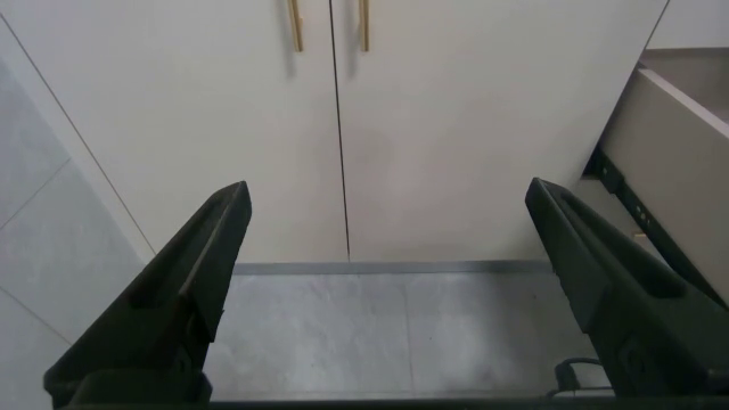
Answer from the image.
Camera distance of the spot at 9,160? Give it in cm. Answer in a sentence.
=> It's roughly 51.2 centimeters from the lens.
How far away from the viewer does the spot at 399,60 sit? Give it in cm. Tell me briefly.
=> Approximately 50.7 centimeters.
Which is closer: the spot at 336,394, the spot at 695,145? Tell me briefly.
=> Should be the spot at 695,145.
